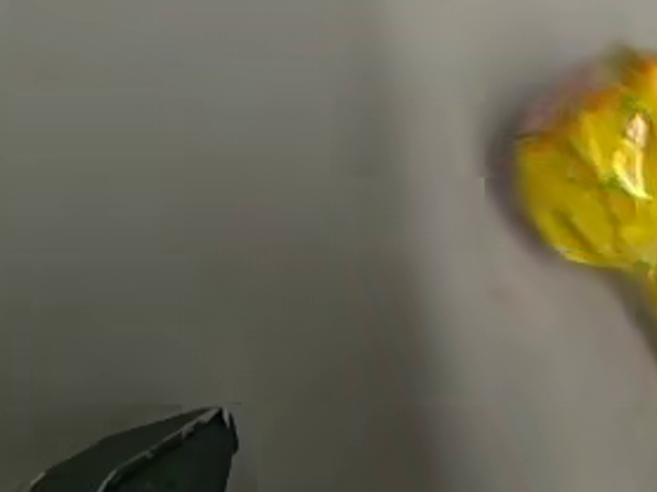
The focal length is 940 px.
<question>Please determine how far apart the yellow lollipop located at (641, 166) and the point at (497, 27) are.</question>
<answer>33 mm.</answer>
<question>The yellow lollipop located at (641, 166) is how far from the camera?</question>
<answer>100 mm.</answer>
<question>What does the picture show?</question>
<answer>It shows a shiny yellow wrapped candy, apparently a lollipop, on a grey surface with a dark gripper tip in the lower left corner.</answer>
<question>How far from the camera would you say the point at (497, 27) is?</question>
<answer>124 mm.</answer>
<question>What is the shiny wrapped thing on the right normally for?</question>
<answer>Eating as a sweet treat.</answer>
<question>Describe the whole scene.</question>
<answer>A plain grey surface fills most of the view, with soft, blurry shading across it. A round item in a shiny yellow wrapper with touches of orange and green is partly cut off at the right edge. A dark, worn-edged gripper tip pokes in at the bottom left.</answer>
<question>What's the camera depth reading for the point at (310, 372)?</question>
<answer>107 mm.</answer>
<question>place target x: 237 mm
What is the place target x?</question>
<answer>The place target x is 237 mm.</answer>
